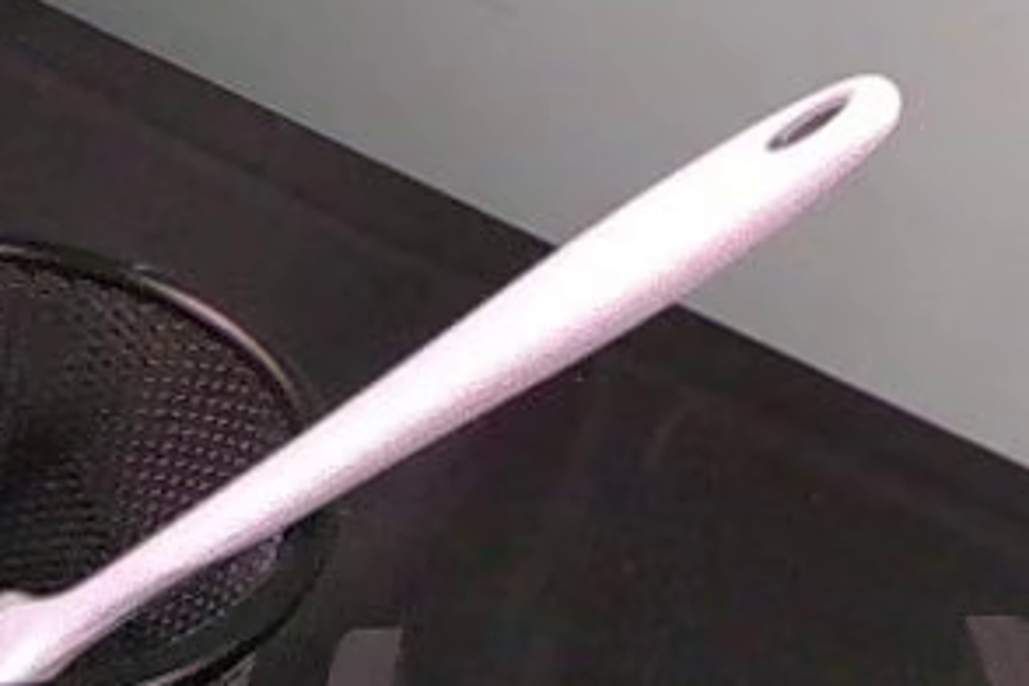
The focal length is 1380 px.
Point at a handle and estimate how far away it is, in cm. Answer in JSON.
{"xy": [743, 190], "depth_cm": 15.4}
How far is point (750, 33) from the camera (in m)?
0.73
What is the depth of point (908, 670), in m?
0.35
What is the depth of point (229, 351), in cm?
20.8
